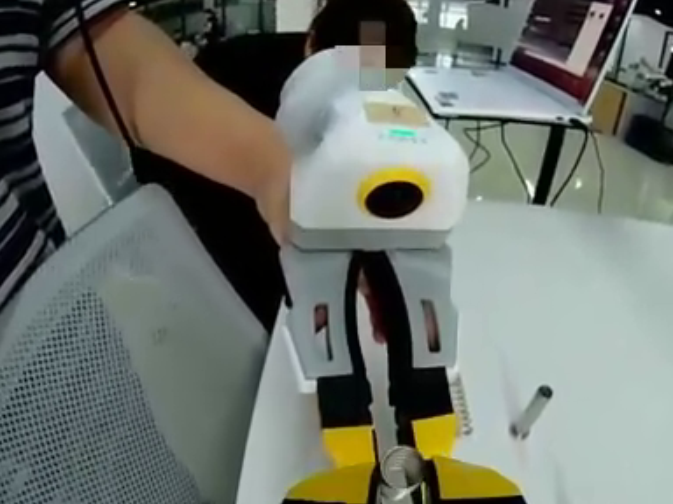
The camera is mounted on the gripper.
Find a spring. Give the pixel, then the depth in cm.
Answer: 402,468, 10.8 centimeters
Judging by depth only, is point 321,445 nearer to the viewer than point 191,231? Reply YES or NO.
Answer: YES
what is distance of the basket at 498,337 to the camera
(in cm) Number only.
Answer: not found
Distance from point 88,317 to point 191,478? (in cm) Number only.
Answer: 12.9
